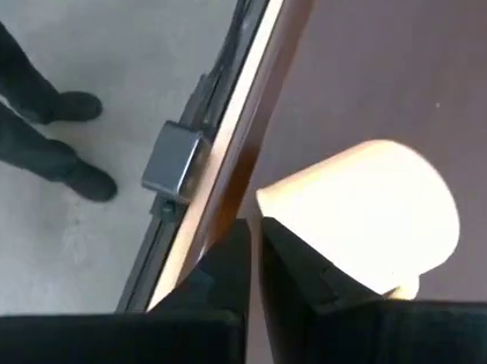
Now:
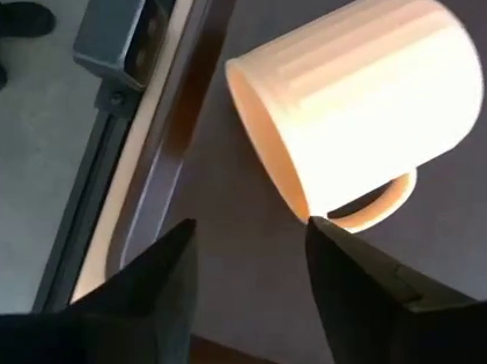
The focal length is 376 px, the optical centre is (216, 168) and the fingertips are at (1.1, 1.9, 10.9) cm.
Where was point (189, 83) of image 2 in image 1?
[228, 195]
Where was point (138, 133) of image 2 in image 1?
[186, 232]
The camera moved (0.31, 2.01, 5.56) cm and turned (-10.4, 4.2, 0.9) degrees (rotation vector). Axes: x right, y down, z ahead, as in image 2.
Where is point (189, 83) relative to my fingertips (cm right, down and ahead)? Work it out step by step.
Same point in image 1: (228, 195)
Lens distortion: small
Without the rotation = (228, 195) rotated by (10.4, -4.2, -0.9) degrees = (200, 127)
Shift in y = 127 - 83 = 44 px
Pixels from centre = 127 - 168 = -41 px
Depth = (focal length × move down - pixels from centre × move ahead) / shift = (376 × 2.01 - (-41) × 5.56) / 44 = (755.76 - (-227.96)) / 44 = 983.72 / 44 = 22.4 cm
Right of the camera = (x - centre x) × depth / focal length = (189 - 216) × 22.4 / 376 = -1.6 cm
Down from the camera = (y - centre y) × depth / focal length = (83 - 168) × 22.4 / 376 = -5.1 cm
Offset = (right, down, depth) - fingertips = (-1.6, -5.1, 22.4) - (1.1, 1.9, 10.9) = (-2.7, -7.0, 11.5) cm
Between the fingers? no
